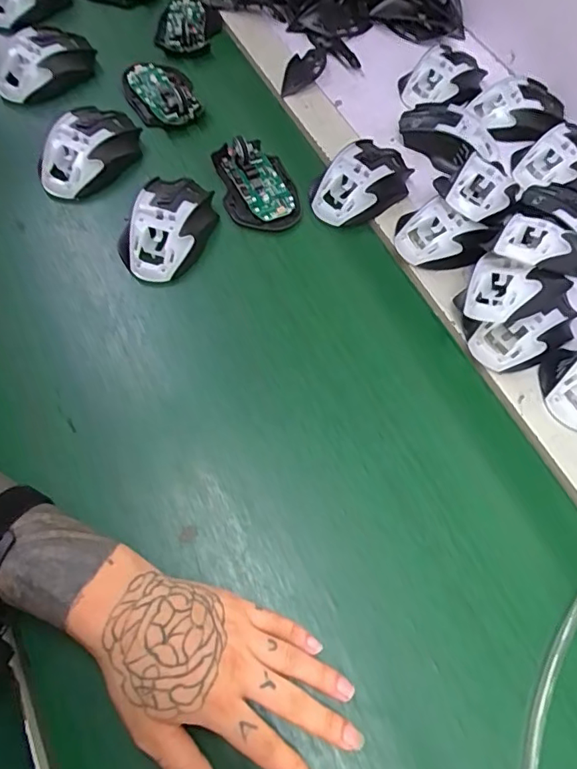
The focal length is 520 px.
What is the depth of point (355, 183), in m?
0.503
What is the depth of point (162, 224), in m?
0.461
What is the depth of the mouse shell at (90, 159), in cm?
51.2
